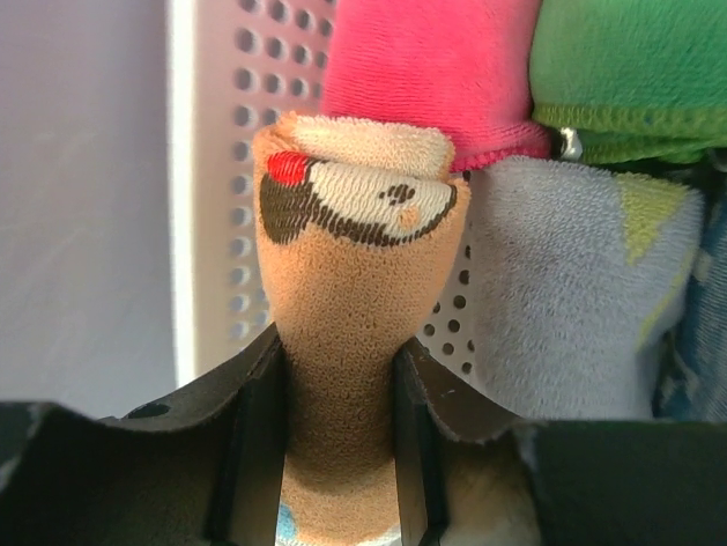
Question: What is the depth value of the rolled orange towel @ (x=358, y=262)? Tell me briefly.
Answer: About 0.103 meters.

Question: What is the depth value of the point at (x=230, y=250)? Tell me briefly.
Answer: About 0.164 meters.

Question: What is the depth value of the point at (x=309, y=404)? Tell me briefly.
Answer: About 0.116 meters.

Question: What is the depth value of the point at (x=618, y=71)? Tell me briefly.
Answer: About 0.099 meters.

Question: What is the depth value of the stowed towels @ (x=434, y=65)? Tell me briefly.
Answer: About 0.123 meters.

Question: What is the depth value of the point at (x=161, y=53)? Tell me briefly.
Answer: About 0.143 meters.

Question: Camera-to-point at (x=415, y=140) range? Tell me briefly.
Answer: 0.105 meters.

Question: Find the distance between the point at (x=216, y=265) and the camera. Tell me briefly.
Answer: About 0.162 meters from the camera.

